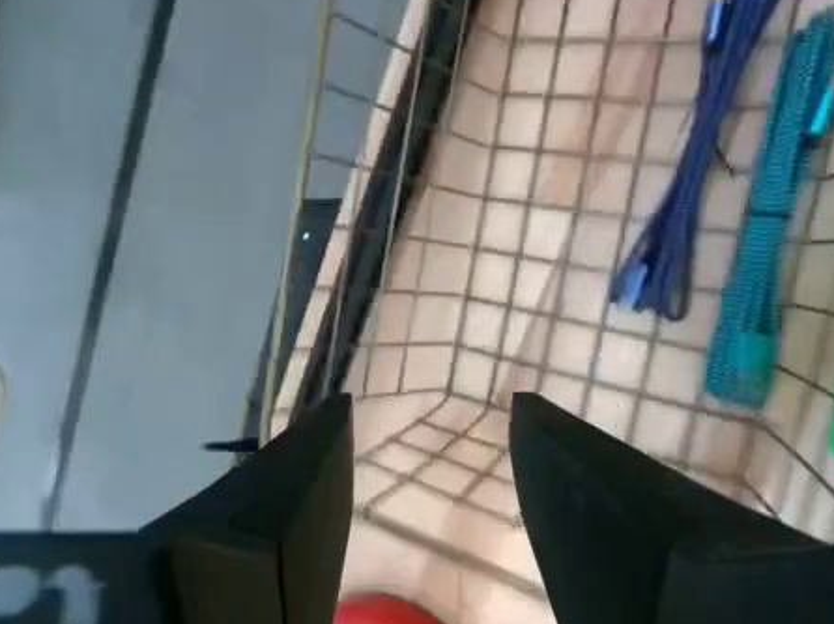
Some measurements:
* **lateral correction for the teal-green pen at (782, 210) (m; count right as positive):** 0.17
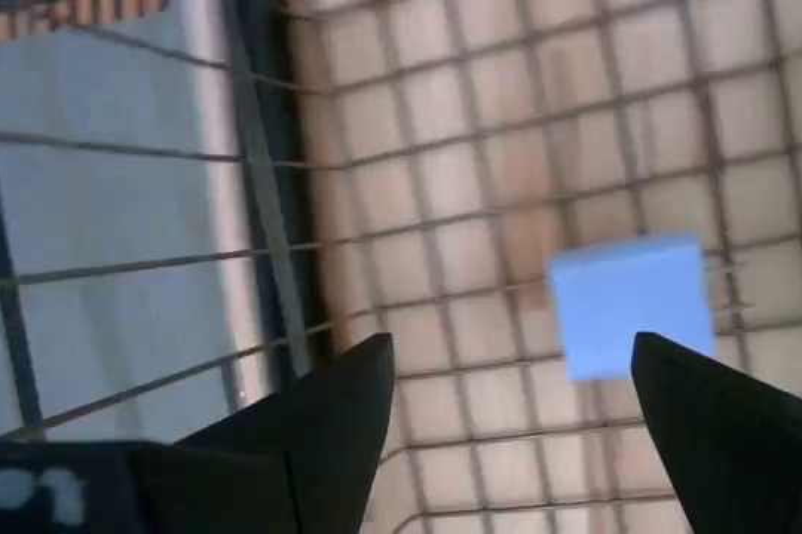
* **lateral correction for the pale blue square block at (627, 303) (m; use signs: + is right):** 0.04
